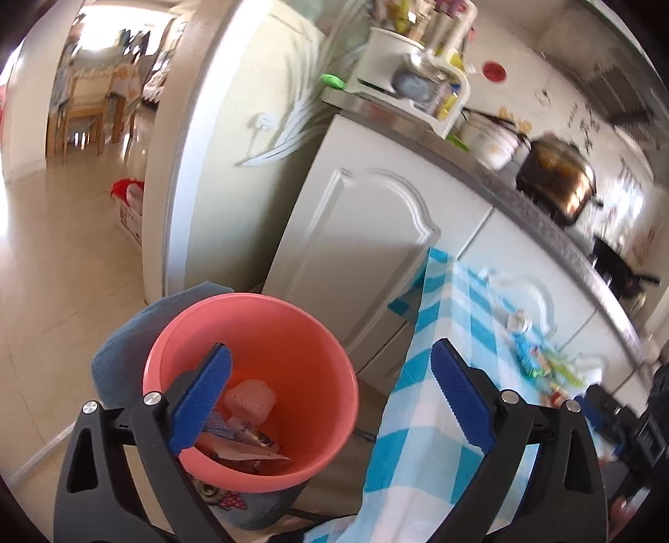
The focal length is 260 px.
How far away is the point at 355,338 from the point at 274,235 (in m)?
0.418

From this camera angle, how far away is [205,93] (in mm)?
271

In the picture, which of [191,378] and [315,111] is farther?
[315,111]

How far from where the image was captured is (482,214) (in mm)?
457

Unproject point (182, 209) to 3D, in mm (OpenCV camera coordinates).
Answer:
(-261, -112, 389)

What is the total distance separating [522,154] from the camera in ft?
2.282

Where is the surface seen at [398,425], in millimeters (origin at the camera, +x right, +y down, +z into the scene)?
(58, 130, 184)

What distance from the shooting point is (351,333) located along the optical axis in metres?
0.717

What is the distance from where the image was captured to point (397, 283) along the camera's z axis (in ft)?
1.969

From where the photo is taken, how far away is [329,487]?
1.770ft

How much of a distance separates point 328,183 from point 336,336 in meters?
0.433

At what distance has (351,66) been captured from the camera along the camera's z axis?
0.502 meters

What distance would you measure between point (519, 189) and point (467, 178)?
0.350 metres

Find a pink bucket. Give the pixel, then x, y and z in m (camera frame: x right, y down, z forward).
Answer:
[293, 334], at (-0.048, 0.080, 0.321)

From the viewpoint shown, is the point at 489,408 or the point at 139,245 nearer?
the point at 489,408

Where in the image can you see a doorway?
(84, 105)

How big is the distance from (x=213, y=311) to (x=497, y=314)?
459 millimetres

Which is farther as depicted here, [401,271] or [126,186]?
[126,186]

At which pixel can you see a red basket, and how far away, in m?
(128, 196), 0.803 m

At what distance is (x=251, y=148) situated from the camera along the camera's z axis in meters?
0.489
